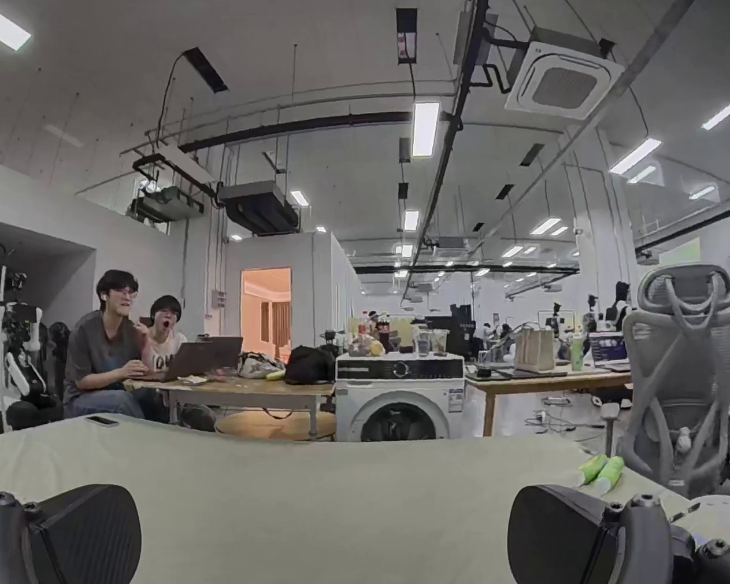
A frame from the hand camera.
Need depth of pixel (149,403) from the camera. Depth: 133.6 cm.
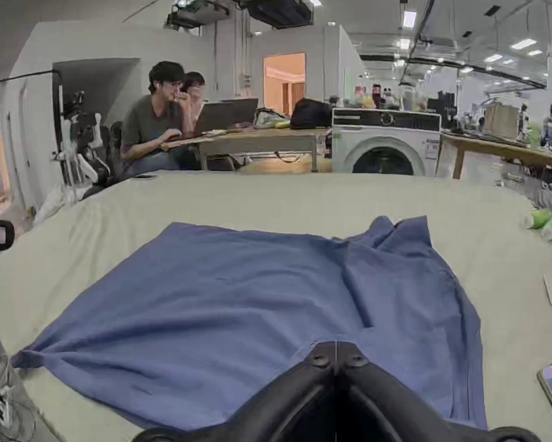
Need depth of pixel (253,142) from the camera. Depth: 135.0 cm.
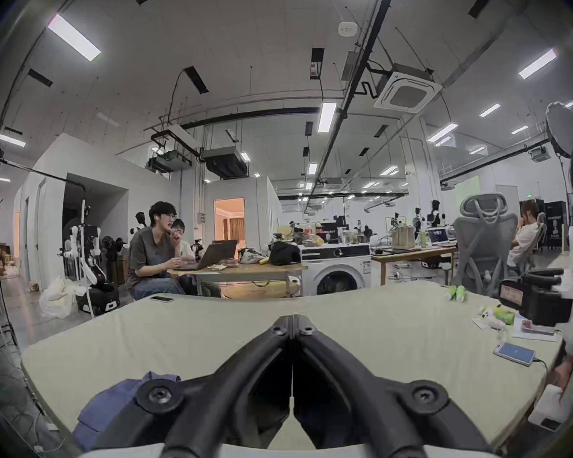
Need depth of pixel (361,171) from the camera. Depth: 848.8 cm.
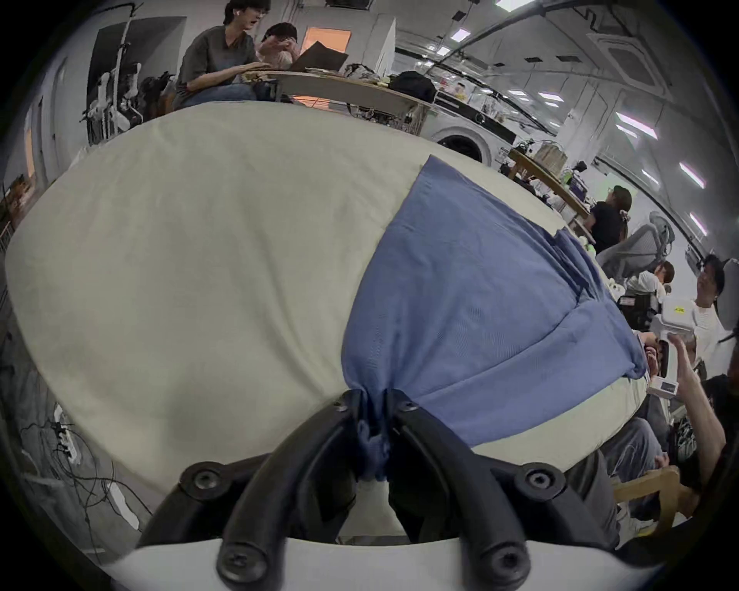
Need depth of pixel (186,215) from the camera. Depth: 12.5 cm.
